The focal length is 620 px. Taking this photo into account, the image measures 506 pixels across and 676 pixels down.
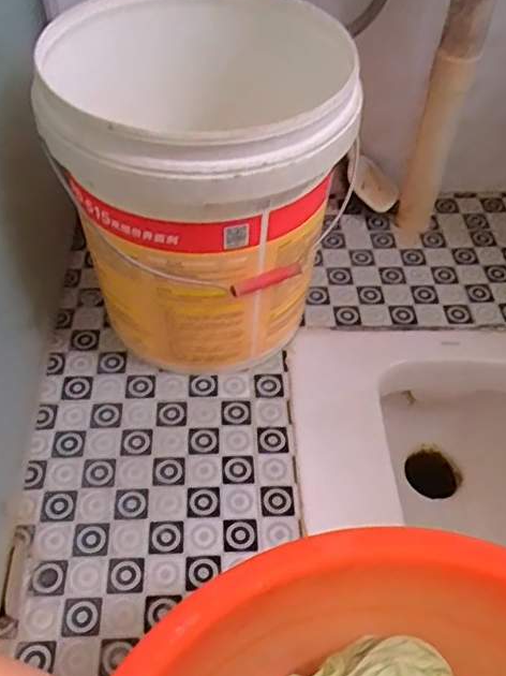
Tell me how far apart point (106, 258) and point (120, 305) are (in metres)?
0.06

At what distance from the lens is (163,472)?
2.182 ft

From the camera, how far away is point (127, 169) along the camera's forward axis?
1.730 feet

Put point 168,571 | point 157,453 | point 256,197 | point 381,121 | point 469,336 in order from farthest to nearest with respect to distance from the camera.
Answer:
point 381,121
point 469,336
point 157,453
point 168,571
point 256,197

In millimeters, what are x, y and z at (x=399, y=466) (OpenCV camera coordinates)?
(207, 182, 877)

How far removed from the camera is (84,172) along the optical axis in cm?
56.3

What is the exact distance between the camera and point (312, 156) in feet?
1.79

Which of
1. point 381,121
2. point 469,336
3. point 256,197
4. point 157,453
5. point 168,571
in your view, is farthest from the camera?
point 381,121

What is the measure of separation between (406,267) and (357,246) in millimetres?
77

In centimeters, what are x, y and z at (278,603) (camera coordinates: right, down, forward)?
(2.0, 20.9, 48.1)

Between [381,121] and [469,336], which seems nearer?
[469,336]

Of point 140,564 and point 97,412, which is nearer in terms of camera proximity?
point 140,564

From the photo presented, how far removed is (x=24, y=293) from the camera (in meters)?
0.67

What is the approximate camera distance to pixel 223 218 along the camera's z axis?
21.94 inches

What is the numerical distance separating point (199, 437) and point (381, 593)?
0.884 ft

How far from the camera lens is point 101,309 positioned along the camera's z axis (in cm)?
83.1

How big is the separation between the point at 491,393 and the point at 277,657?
17.90 inches

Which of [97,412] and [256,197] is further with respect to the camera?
[97,412]

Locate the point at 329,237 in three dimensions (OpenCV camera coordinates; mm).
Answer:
(110, -143, 905)

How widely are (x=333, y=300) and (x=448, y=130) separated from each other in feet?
0.86

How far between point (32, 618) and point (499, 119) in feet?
2.79

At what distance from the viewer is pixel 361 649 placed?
1.652 ft

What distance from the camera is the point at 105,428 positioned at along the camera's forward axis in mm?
701
